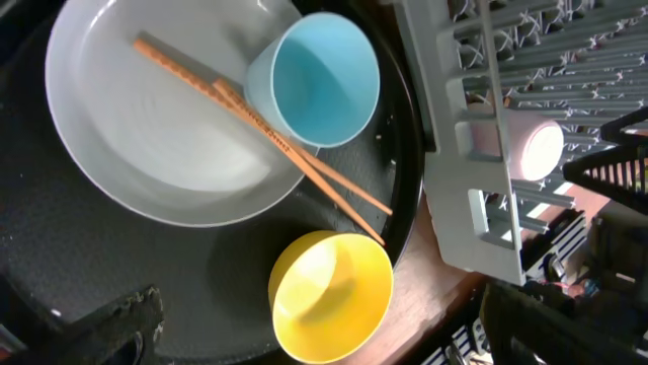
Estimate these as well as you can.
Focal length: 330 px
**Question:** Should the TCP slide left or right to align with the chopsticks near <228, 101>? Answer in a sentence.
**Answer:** To grasp the chopsticks near <228, 101>, the jaws have to slide left.

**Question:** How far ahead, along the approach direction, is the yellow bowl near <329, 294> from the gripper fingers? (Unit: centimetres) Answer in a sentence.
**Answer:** Measured along the approach axis, the fingertips are short of the yellow bowl near <329, 294> by 18.1 centimetres.

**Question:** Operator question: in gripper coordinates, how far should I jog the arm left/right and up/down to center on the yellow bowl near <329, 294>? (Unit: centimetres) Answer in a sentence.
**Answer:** In the end effector's frame, pointing the fingers straight at the yellow bowl near <329, 294> calls for a shift of 0.5 centimetres right and 17.8 centimetres down.

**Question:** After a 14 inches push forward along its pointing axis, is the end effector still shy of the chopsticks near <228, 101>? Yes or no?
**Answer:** no

